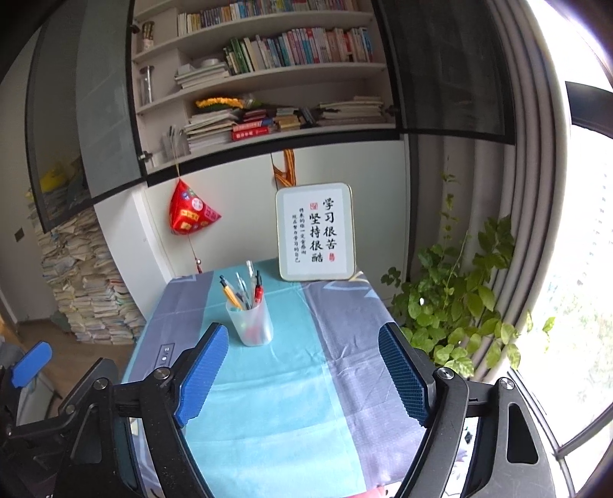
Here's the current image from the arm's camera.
How far into the scene is the tablecloth seen at (284, 398), counting from the camera?
I'd estimate 32.1cm.
How far into the scene is the framed calligraphy board seen at (316, 231), counting from the camera?
I'd estimate 57.6cm.
How far into the scene is point (141, 301), counting from the camera?
I'd estimate 89.6cm.
How far into the scene is the translucent cup seen at (251, 323), counting from the camera?
I'd estimate 39.5cm.
How far into the scene is point (307, 239), counting from the camera?
I'd estimate 58.3cm.
